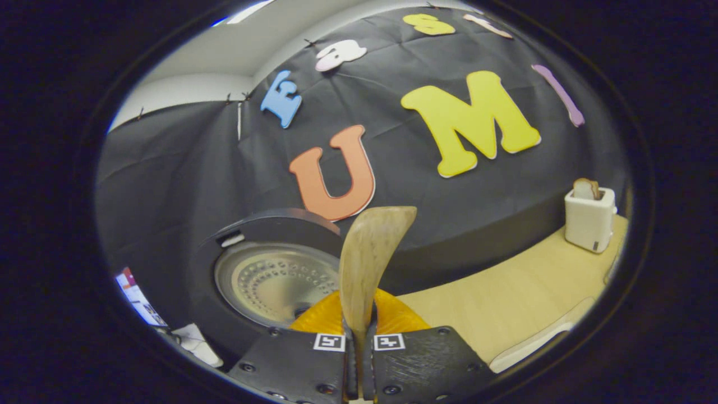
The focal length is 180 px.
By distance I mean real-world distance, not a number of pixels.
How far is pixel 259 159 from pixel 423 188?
706 mm

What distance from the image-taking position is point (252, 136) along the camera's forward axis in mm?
740

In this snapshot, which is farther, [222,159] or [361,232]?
[222,159]

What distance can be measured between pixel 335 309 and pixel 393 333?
0.134ft

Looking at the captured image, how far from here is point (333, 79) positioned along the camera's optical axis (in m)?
0.527

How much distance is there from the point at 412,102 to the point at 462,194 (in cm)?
34.7

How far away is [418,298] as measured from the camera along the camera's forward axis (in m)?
0.495

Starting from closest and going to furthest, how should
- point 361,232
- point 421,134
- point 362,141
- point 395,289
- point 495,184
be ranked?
point 361,232
point 495,184
point 421,134
point 362,141
point 395,289

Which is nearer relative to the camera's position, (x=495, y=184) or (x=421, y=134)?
(x=495, y=184)

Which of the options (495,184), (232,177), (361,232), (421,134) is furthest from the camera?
(232,177)

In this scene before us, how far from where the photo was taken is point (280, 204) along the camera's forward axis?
2.322 feet

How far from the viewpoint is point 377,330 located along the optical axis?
8.0cm

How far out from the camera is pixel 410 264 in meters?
0.563

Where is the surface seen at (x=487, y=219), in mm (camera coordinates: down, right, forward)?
(2, 374, 424)

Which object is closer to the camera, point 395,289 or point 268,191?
point 395,289

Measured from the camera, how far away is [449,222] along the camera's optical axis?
47.7 cm

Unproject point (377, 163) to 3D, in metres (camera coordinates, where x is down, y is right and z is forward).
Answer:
(-0.192, 0.069, 0.535)

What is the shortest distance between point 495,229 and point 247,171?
101.6 centimetres

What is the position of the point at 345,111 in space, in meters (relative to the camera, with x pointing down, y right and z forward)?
(-0.425, -0.034, 0.546)

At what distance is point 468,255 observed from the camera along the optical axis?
0.480 m

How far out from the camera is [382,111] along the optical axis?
490 mm

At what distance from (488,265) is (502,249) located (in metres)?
0.077

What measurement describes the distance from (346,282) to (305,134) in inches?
27.74
